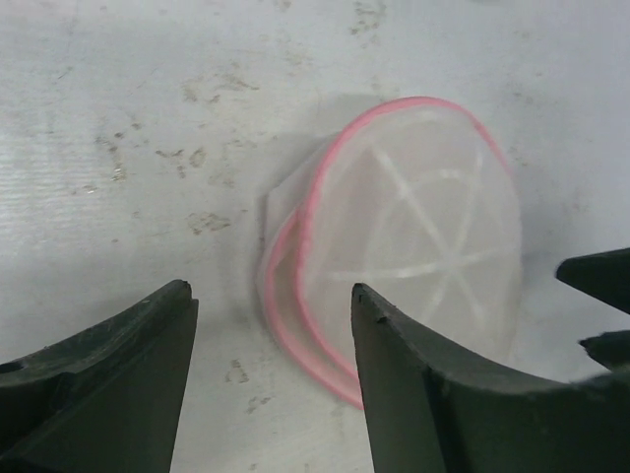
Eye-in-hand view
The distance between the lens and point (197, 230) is 20.8 cm.
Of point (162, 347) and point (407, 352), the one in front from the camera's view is point (407, 352).
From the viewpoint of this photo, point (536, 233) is 38.7 cm away.
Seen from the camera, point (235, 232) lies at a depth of 22.0 cm.
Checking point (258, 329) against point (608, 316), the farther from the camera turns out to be point (608, 316).
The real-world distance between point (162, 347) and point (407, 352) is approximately 6.3 cm.
